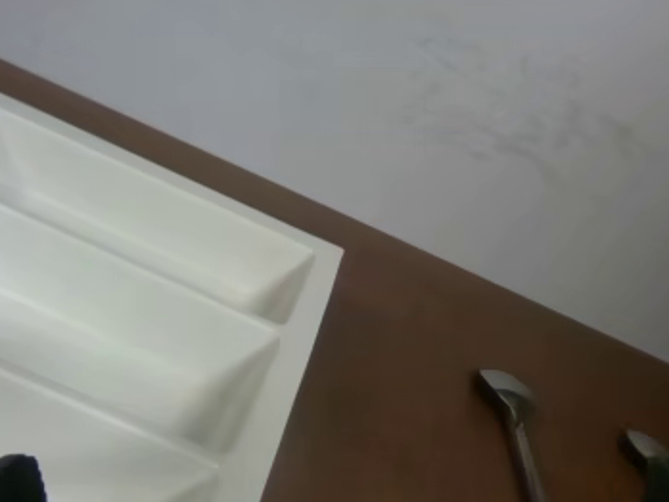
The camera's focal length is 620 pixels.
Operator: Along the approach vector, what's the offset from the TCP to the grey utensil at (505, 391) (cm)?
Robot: Approx. 30cm.
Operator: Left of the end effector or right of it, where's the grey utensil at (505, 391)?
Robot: From what I can see, right.
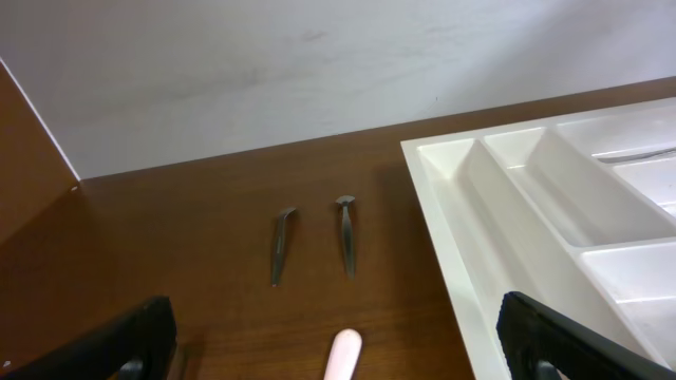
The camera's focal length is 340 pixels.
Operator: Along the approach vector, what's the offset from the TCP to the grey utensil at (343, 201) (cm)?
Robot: Approx. 31cm.
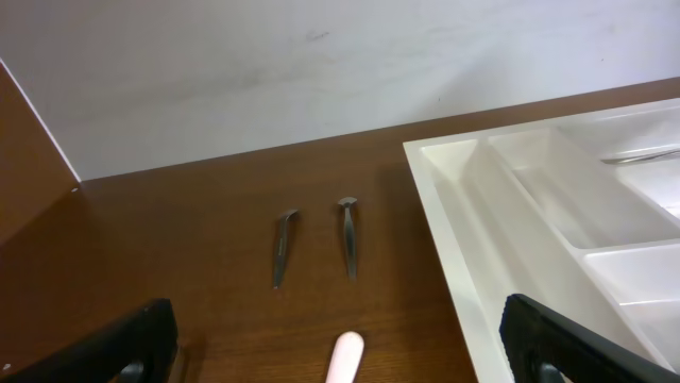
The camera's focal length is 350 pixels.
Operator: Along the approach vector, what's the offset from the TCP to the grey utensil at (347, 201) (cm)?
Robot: Approx. 31cm.
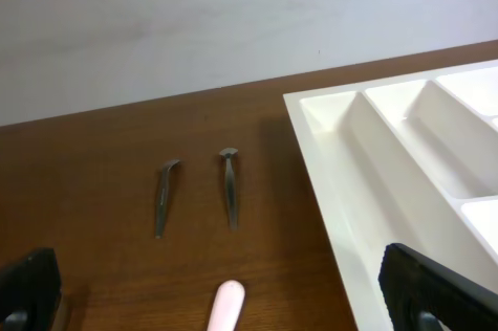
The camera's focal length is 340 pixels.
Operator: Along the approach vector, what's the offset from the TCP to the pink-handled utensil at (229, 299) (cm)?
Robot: Approx. 11cm.
